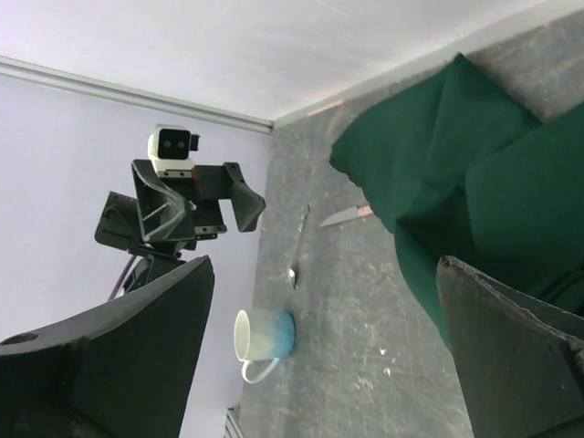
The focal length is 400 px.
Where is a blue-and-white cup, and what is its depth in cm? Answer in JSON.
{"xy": [264, 328], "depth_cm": 68.4}
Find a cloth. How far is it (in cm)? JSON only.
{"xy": [500, 191], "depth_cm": 30.1}
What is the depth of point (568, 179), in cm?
25.6
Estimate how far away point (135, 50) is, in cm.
62.5
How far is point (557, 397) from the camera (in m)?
0.072
